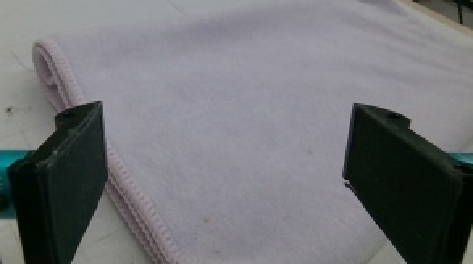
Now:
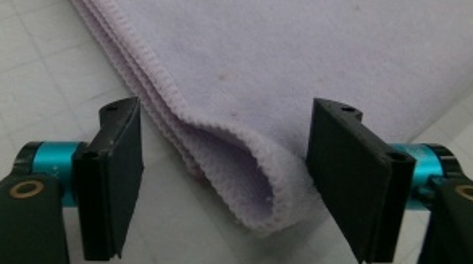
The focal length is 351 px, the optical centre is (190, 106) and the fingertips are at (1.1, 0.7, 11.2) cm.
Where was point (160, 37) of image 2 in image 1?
[156, 188]
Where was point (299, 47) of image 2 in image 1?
[266, 190]
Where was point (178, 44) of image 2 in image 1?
[171, 192]
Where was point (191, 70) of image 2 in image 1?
[181, 215]
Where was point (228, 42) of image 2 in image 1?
[210, 189]
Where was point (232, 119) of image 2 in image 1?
[215, 256]
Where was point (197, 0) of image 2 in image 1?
[185, 153]
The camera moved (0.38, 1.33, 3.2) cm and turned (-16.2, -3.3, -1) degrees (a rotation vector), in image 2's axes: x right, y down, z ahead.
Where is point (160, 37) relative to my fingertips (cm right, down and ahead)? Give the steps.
In image 1: (156, 188)
Lens distortion: small
With the camera's turn undone = (156, 188) rotated by (16.2, 3.3, 1) degrees = (177, 87)
Parallax in y = 87 - 37 = 50 px
Pixels from centre = 87 - 106 = -19 px
Depth = (focal length * move down - pixels from centre * move ahead) / parallax = (351 * 1.33 - (-19) * 3.2) / 50 = (466.83 - (-60.8)) / 50 = 527.63 / 50 = 10.6 cm
Right of the camera = (x - centre x) * depth / focal length = (160 - 190) * 10.6 / 351 = -0.9 cm
Down from the camera = (y - centre y) * depth / focal length = (37 - 106) * 10.6 / 351 = -2.1 cm
From the fingertips = (right, down, depth) - fingertips = (-0.9, -2.1, 10.6) - (1.1, 0.7, 11.2) = (-2.0, -2.8, -0.6) cm
Is that point where the fingertips would close? no
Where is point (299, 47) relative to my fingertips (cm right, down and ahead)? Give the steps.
In image 1: (266, 190)
Lens distortion: small
With the camera's turn undone = (266, 190) rotated by (16.2, 3.3, 1) degrees = (285, 91)
Parallax in y = 91 - 47 = 44 px
Pixels from centre = 91 - 106 = -15 px
Depth = (focal length * move down - pixels from centre * move ahead) / parallax = (351 * 1.33 - (-15) * 3.2) / 44 = (466.83 - (-48)) / 44 = 514.83 / 44 = 11.7 cm
Right of the camera = (x - centre x) * depth / focal length = (299 - 190) * 11.7 / 351 = 3.6 cm
Down from the camera = (y - centre y) * depth / focal length = (47 - 106) * 11.7 / 351 = -2.0 cm
From the fingertips = (right, down, depth) - fingertips = (3.6, -2.0, 11.7) - (1.1, 0.7, 11.2) = (2.5, -2.7, 0.5) cm
Is that point where the fingertips would close? no
